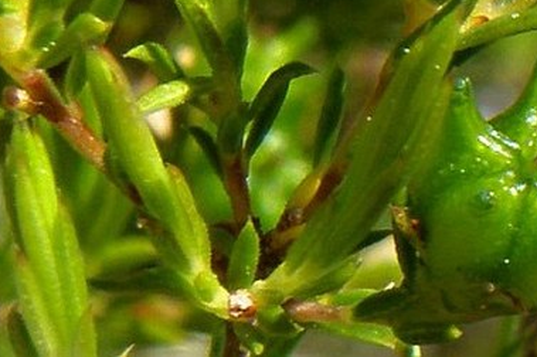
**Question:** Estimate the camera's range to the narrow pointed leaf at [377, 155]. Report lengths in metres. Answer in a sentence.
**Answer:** The camera is separated from the narrow pointed leaf at [377, 155] by 0.095 m.

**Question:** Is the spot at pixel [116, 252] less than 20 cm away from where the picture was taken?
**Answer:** Yes.

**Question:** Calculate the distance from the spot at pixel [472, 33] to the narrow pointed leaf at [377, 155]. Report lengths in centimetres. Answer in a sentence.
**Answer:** Between the spot at pixel [472, 33] and the narrow pointed leaf at [377, 155], the distance is 0.8 cm.

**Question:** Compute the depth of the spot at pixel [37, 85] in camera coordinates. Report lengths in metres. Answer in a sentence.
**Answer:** The distance between the lens and the spot at pixel [37, 85] is 0.101 m.

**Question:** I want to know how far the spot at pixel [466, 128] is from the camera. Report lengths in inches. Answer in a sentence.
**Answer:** The range from the camera to the spot at pixel [466, 128] is 3.7 in.

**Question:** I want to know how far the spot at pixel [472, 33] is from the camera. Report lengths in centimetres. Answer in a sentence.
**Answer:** Measured from the camera, the spot at pixel [472, 33] is 10.0 cm away.

